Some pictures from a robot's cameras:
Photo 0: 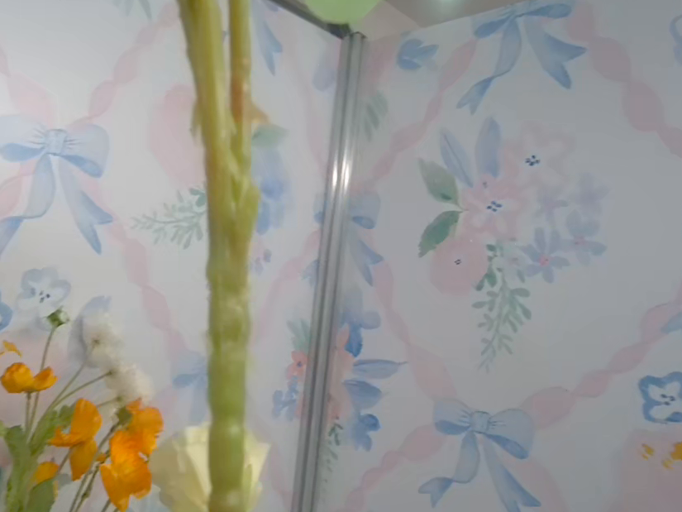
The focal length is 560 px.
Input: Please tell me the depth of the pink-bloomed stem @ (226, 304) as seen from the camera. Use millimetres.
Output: 86 millimetres
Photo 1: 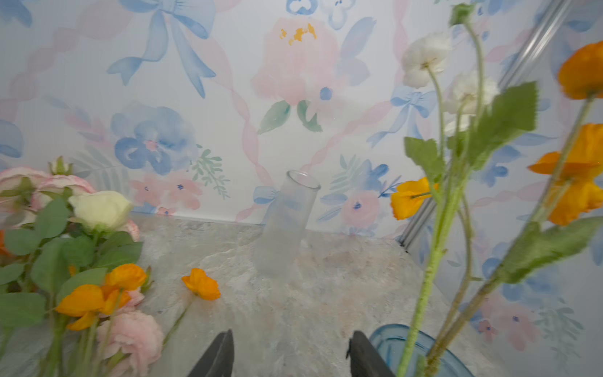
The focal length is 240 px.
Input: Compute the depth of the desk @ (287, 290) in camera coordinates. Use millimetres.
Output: 477 millimetres
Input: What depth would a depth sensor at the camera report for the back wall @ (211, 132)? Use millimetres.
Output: 513 millimetres
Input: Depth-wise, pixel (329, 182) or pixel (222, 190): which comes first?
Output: pixel (222, 190)
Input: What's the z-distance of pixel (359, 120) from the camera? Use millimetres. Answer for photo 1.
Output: 619 millimetres
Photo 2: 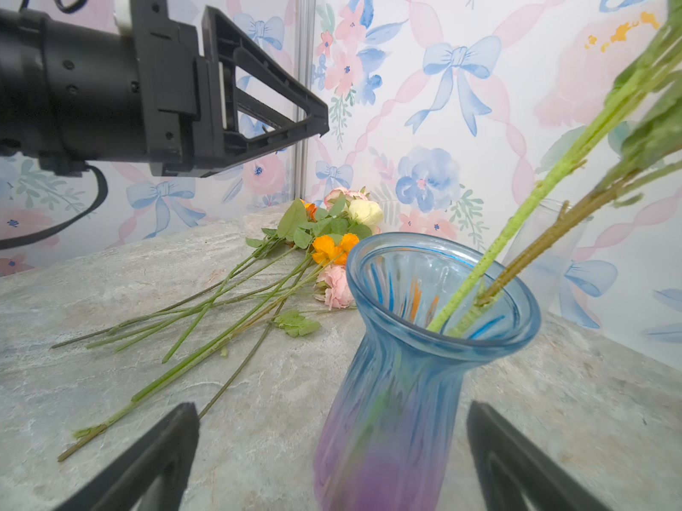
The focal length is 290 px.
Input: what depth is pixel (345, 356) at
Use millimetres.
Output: 392 millimetres
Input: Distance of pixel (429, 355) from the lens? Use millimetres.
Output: 128 millimetres
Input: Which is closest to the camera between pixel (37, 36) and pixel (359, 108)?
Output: pixel (37, 36)
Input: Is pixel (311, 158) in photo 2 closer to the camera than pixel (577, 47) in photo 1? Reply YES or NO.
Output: NO
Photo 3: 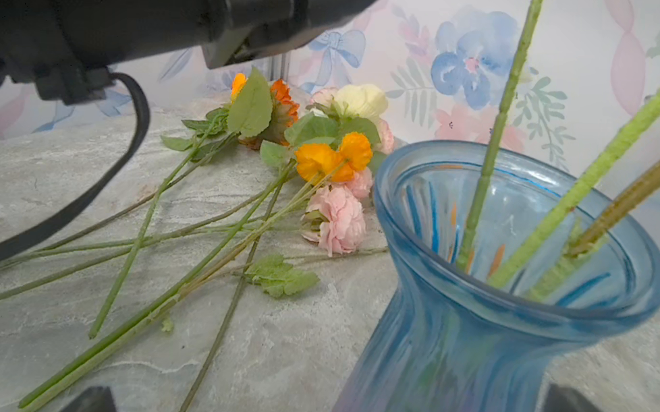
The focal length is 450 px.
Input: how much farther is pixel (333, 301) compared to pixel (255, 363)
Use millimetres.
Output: 62 millimetres
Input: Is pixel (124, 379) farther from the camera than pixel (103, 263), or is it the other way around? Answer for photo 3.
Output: pixel (103, 263)
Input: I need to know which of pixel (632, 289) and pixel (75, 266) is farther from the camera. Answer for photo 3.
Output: pixel (75, 266)
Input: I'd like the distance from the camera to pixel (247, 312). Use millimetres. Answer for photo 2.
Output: 425 millimetres
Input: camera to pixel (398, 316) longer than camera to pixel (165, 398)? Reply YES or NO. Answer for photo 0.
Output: YES
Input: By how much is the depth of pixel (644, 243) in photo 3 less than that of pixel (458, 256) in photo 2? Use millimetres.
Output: 33 millimetres
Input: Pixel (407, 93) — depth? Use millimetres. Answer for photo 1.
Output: 628 millimetres
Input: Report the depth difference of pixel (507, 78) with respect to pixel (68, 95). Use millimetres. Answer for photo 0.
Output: 248 millimetres
